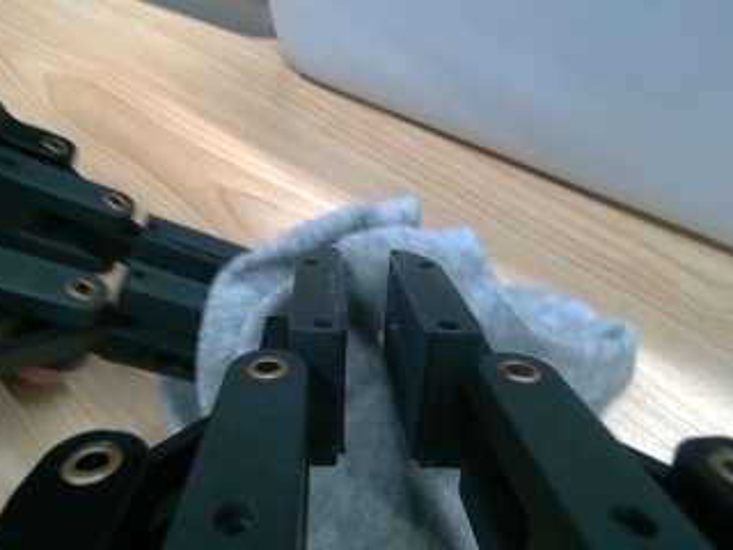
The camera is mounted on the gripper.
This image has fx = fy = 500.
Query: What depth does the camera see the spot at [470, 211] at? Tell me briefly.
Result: Depth: 17 cm.
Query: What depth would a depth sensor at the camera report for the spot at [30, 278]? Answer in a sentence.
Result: The spot at [30, 278] sits about 8 cm away.
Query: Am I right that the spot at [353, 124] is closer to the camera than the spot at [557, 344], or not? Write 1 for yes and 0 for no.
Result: 0
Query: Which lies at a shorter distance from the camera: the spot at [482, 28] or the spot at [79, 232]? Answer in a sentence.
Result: The spot at [79, 232] is closest.
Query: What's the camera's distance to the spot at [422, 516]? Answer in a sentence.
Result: The depth is 9 cm.
